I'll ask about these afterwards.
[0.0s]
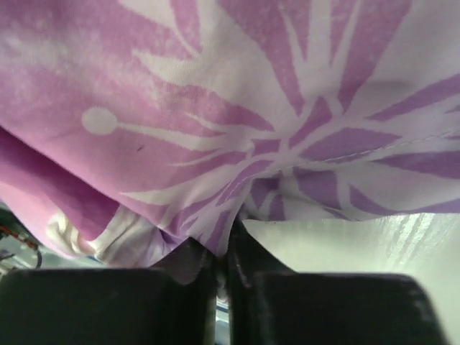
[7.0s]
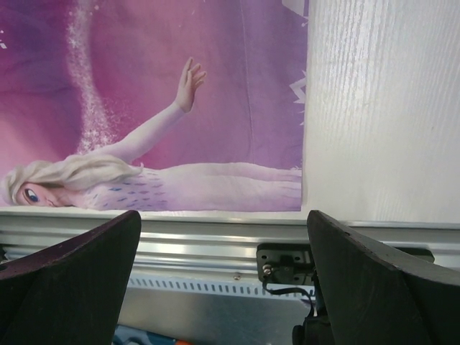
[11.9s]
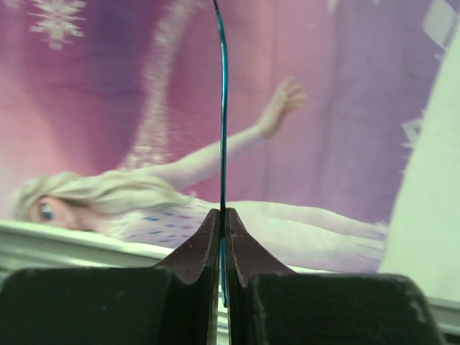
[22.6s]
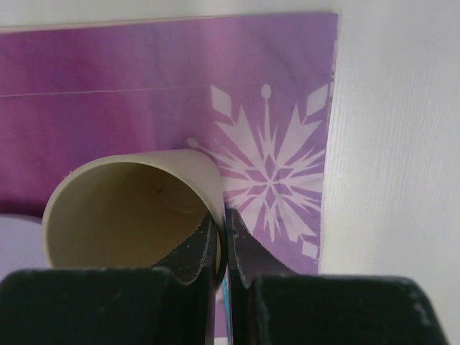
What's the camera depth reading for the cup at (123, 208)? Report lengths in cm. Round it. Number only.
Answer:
19
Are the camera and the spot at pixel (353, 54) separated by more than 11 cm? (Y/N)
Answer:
Y
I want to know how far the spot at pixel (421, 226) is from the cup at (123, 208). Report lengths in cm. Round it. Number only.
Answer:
28
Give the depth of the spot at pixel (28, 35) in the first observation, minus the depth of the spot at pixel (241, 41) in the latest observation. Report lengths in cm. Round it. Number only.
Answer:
-14
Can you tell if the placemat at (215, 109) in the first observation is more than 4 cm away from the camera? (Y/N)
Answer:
Y
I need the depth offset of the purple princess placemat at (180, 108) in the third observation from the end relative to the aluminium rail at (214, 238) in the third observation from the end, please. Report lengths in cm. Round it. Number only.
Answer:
-10
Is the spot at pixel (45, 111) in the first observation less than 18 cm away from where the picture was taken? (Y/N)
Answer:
Y
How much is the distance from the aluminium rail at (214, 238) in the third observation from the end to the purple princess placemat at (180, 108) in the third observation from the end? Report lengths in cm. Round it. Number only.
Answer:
18
